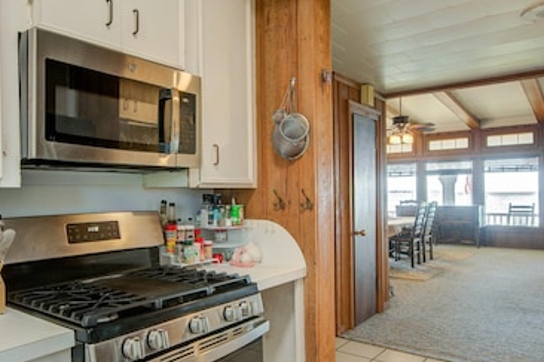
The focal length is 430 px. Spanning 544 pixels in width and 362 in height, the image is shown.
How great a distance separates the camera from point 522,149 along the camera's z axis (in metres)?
9.88

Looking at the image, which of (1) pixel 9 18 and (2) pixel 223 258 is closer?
(1) pixel 9 18

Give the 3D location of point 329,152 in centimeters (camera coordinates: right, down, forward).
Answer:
(28, -15, 225)

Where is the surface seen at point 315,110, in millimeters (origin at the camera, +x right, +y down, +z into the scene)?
(208, -354, 2202)

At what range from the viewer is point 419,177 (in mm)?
11095

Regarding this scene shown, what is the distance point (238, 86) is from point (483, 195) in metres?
9.48

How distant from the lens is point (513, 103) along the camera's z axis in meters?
9.11

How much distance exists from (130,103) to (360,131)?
2987 millimetres

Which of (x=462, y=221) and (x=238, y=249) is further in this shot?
(x=462, y=221)

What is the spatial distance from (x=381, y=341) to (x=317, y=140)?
7.94ft

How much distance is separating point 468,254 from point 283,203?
795 cm

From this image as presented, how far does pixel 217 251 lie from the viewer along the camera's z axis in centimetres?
238

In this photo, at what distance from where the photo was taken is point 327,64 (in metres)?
2.32

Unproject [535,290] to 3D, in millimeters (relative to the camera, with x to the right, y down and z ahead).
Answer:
(3338, 1415, 5930)

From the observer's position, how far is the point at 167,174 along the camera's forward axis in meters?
2.05

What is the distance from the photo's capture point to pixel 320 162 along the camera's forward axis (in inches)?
86.3

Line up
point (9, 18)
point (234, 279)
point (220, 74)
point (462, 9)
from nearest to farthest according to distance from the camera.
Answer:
point (9, 18), point (234, 279), point (220, 74), point (462, 9)

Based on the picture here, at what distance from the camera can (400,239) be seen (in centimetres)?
755

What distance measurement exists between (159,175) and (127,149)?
1.41ft

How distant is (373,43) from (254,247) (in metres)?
2.36

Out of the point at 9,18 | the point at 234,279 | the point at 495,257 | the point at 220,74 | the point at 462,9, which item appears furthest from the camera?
the point at 495,257

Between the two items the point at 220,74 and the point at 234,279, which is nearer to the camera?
the point at 234,279

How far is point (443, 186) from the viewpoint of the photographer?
10.9 meters
